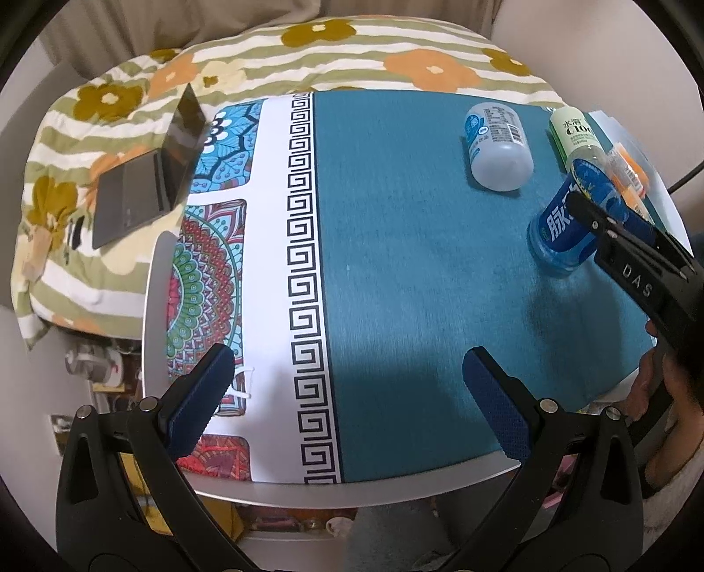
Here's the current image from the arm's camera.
(1) Is the worktop near (308,491) in excess of 0.072 meters from the lens?
Options: Yes | No
Solution: Yes
(2) Range to the spot at (484,384)?
Options: 0.01 meters | 0.09 meters | 0.04 meters | 0.02 meters
Solution: 0.09 meters
(3) which is nearer, the spot at (170,262) or the spot at (518,385)
Options: the spot at (170,262) | the spot at (518,385)
Solution: the spot at (518,385)
(4) Can you tell me which is farther away, the spot at (372,156) or the spot at (231,260)?
Options: the spot at (231,260) | the spot at (372,156)
Solution: the spot at (372,156)
(5) The spot at (471,60) is how far from the camera?
Options: 0.25 meters | 0.40 meters | 0.65 meters
Solution: 0.65 meters
(6) What distance is the spot at (441,185) from the camera at?
Options: 0.50 meters | 0.23 meters | 0.11 meters
Solution: 0.23 meters
